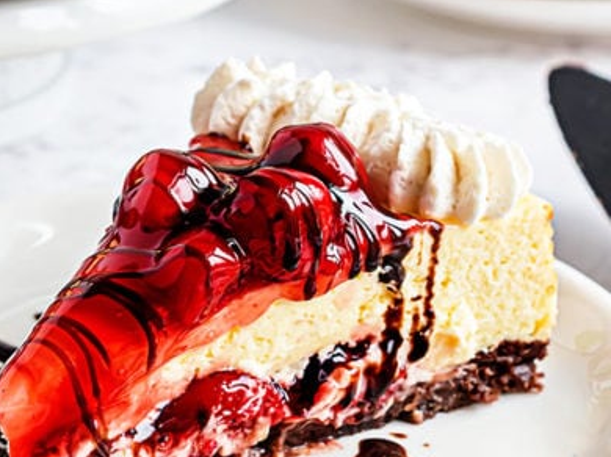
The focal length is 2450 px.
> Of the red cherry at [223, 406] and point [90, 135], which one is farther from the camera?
My answer is point [90, 135].
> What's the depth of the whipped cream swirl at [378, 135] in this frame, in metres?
0.45 metres or so.
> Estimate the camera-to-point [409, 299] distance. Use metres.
Looks like 0.45 metres.
